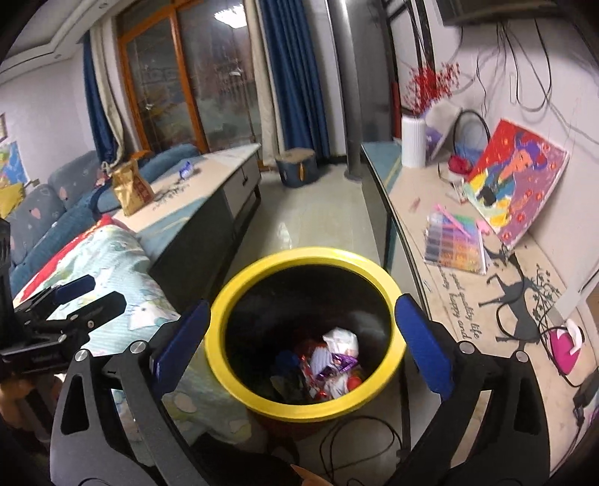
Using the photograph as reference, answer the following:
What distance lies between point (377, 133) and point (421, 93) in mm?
920

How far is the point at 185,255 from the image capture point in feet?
2.493

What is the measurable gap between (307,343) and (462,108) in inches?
38.38

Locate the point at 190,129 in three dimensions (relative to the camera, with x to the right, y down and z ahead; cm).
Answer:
(-123.7, -123.7, 220.3)

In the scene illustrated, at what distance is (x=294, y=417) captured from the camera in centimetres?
17.9

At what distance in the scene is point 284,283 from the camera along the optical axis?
397mm

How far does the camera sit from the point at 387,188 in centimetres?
69.0

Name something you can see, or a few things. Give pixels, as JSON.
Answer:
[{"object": "painting", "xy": [520, 180]}]

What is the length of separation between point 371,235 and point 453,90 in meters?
0.841

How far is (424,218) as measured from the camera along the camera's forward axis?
534 mm

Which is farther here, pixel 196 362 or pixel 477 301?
pixel 477 301

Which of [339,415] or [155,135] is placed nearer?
[339,415]

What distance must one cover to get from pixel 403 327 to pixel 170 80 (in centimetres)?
286.3

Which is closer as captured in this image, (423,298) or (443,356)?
(443,356)

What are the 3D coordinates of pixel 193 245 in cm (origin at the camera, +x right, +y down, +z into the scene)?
(-40.1, 2.9, 81.1)

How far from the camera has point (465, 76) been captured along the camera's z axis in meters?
0.471

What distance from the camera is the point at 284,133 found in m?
1.845

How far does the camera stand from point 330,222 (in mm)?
1361
